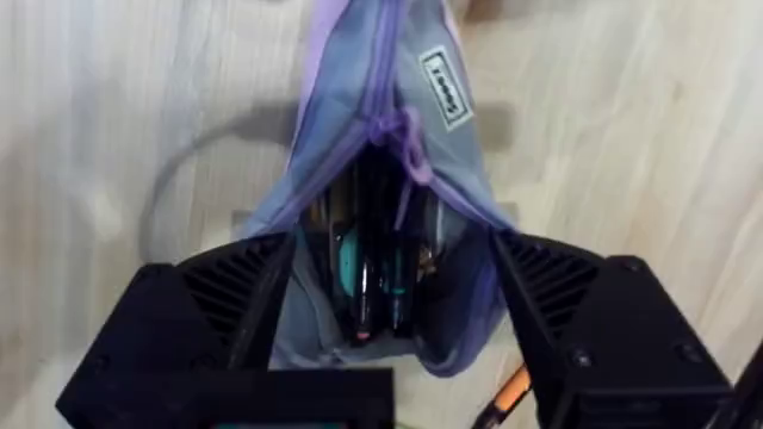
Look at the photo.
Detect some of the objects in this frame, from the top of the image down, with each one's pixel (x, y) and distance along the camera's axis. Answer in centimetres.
black pen: [365, 182]; 22.1 cm
orange marker: [518, 385]; 31.1 cm

